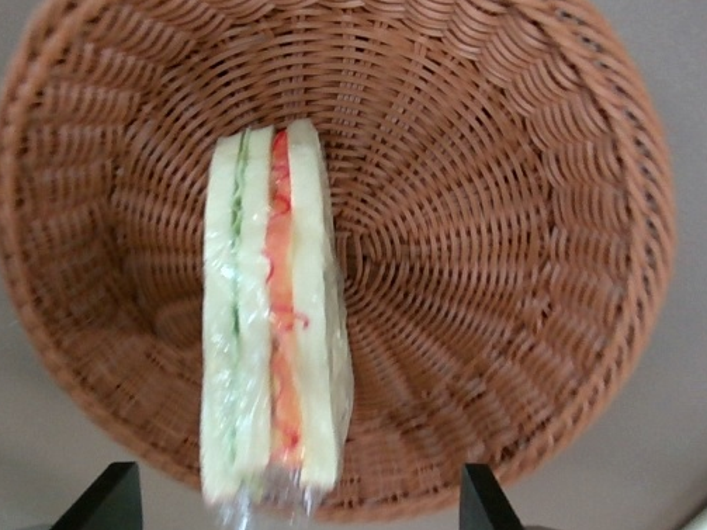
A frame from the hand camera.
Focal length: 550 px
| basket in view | 1 |
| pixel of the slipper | slipper not found |
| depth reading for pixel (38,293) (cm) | 25.7 |
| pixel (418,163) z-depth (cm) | 26.2 |
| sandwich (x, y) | (270,332) |
